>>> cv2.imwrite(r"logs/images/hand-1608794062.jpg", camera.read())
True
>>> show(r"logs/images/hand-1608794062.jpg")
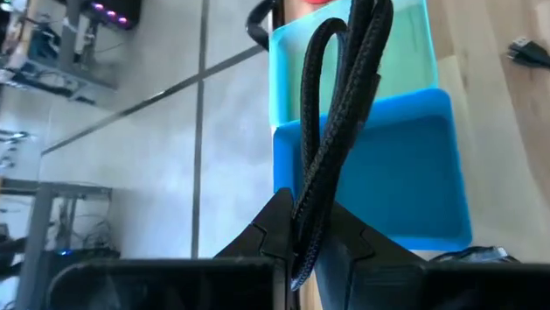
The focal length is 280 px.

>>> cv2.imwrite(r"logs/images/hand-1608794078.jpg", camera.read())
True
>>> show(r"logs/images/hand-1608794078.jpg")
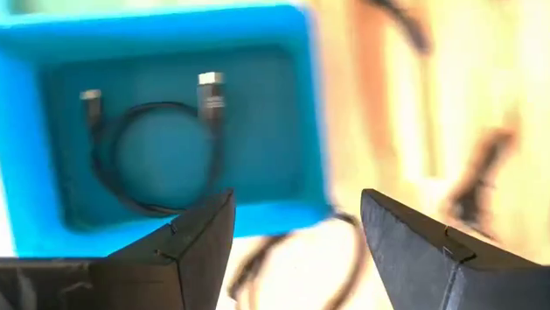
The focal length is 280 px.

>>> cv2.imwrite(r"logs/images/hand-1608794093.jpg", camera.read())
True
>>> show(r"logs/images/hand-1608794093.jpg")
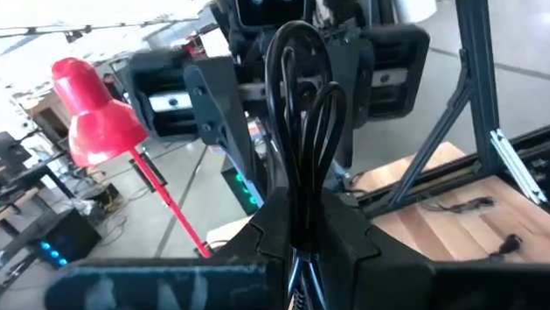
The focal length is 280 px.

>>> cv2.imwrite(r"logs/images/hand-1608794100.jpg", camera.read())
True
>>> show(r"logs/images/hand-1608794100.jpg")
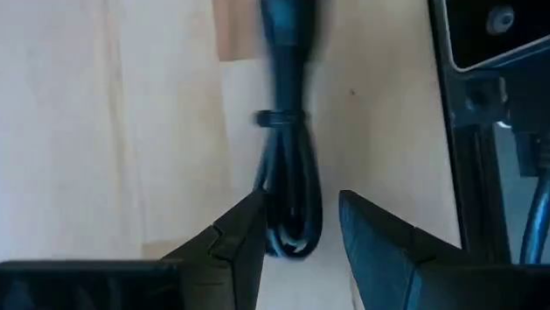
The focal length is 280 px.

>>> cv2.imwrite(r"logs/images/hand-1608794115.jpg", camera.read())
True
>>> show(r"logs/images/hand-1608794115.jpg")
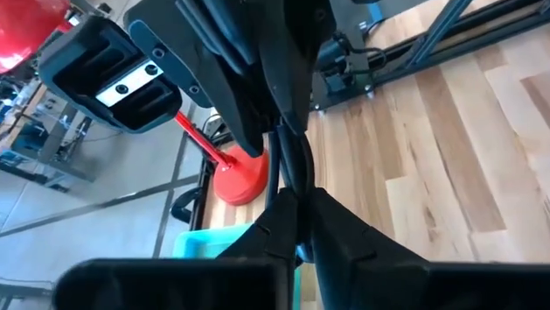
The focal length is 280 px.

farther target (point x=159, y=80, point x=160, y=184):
point x=160, y=184
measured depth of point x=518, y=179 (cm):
36.9
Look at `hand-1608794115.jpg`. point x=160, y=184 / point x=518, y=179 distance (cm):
258.0
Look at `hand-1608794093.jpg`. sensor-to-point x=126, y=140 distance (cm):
39.3
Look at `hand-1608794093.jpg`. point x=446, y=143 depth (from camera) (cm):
78.2
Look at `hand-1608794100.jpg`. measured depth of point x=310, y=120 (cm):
12.6
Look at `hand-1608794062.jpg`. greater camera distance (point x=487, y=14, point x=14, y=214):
point x=14, y=214
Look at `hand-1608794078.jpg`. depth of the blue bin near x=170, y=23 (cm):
23.2
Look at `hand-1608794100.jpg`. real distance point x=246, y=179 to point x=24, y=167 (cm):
8.8
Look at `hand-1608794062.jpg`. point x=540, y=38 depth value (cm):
33.5
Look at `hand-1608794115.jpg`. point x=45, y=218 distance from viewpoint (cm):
349.5
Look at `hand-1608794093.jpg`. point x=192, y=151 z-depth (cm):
509.4
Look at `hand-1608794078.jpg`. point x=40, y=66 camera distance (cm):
26.4
